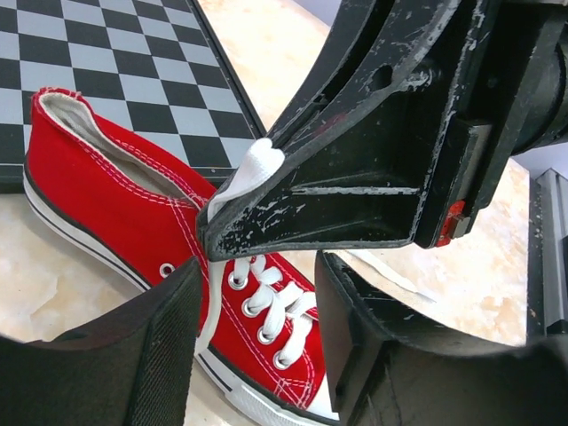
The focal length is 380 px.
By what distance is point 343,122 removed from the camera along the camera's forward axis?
123 millimetres

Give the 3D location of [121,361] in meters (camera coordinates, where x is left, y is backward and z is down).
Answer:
(0.026, -0.060, 0.024)

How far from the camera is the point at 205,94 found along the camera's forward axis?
0.352 metres

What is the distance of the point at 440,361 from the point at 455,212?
10.8 centimetres

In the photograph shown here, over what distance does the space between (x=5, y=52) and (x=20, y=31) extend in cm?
3.5

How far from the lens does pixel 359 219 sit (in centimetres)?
15.6

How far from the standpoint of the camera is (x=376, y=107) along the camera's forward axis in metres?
0.133

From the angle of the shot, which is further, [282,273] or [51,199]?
[282,273]

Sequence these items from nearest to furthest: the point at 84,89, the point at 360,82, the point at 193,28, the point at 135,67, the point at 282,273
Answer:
1. the point at 360,82
2. the point at 282,273
3. the point at 84,89
4. the point at 135,67
5. the point at 193,28

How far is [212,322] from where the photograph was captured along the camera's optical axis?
16.6 cm

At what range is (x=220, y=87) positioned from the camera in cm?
37.2

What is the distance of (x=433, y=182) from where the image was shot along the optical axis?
5.57 inches

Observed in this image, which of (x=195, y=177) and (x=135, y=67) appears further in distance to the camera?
(x=135, y=67)

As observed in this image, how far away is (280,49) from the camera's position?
1.772 ft

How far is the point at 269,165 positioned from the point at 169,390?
0.068m

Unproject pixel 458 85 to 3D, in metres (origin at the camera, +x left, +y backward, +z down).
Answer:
(-0.055, -0.123, -0.040)

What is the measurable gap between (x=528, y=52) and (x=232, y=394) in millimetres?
196

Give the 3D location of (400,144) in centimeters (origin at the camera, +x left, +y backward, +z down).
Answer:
(-4.3, -14.6, -2.6)

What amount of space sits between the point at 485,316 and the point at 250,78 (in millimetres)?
352

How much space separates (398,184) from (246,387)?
0.129 metres

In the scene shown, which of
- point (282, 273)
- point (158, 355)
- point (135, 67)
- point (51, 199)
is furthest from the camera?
point (135, 67)

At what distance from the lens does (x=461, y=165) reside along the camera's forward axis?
0.437ft
